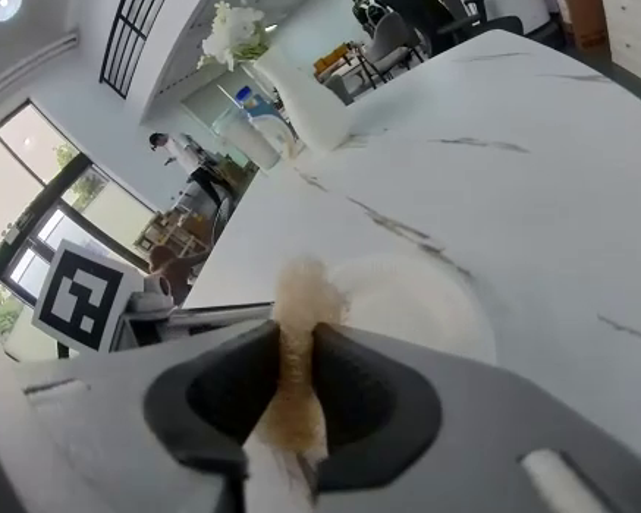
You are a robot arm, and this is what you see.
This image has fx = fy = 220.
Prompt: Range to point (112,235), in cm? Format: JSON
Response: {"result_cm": 291.3}

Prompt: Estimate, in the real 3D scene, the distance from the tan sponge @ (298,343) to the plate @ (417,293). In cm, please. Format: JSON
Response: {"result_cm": 9.5}

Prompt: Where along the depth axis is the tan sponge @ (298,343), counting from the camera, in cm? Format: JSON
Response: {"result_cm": 10.4}

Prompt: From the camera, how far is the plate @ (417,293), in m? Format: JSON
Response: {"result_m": 0.155}

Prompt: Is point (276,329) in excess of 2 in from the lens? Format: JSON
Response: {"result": true}

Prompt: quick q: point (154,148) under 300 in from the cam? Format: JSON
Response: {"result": true}

